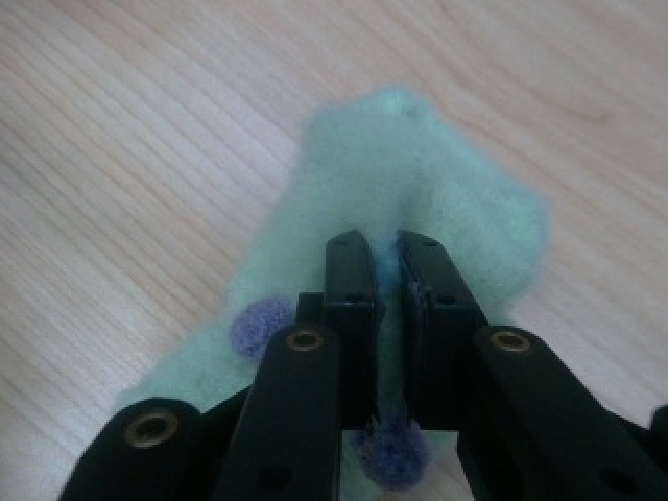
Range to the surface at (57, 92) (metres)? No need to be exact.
0.16 metres.
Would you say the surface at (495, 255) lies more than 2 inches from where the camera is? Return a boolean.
True
